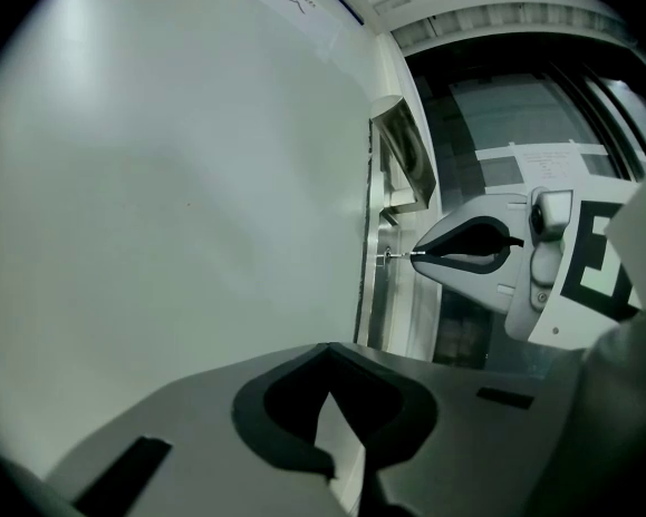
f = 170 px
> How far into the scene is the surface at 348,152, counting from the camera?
6.3 inches
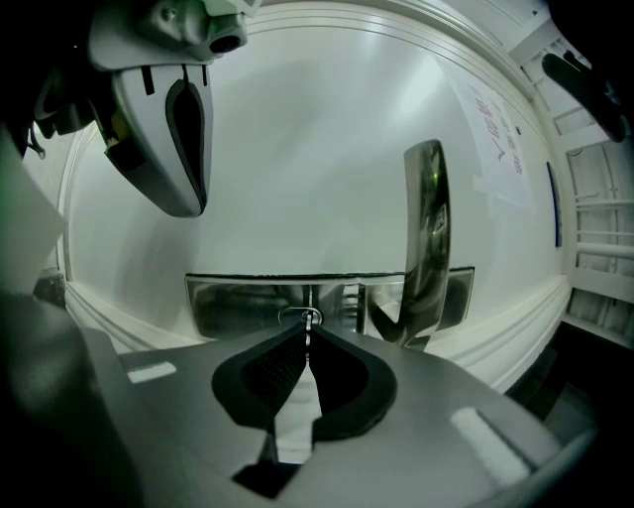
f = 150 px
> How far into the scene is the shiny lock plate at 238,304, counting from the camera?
5.0 inches
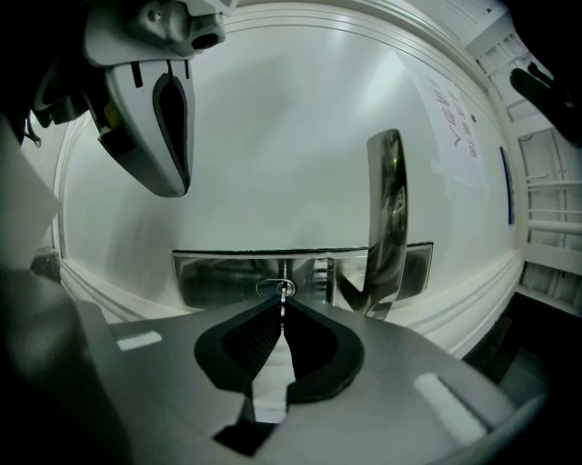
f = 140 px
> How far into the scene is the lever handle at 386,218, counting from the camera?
2.9 inches
